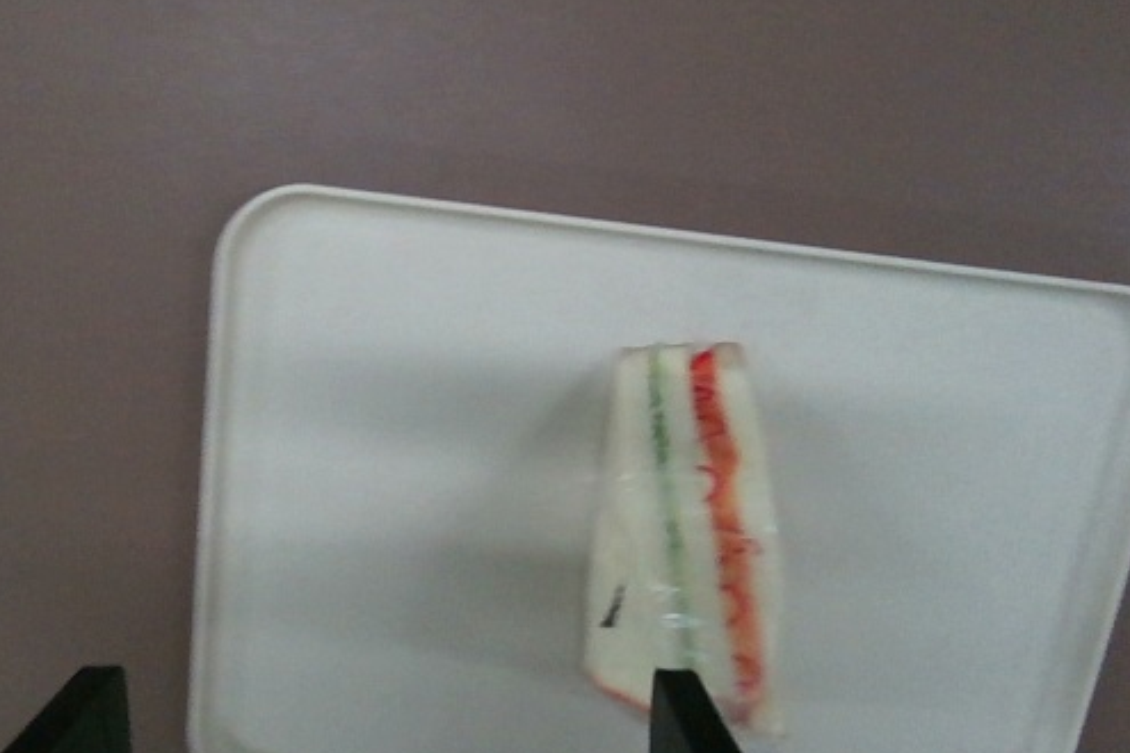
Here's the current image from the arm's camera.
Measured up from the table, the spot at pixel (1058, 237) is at 0.0 cm.
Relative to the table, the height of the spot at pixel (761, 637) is 7.4 cm.
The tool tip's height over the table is 20.1 cm.
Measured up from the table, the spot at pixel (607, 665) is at 4.9 cm.
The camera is 35.0 cm above the table.
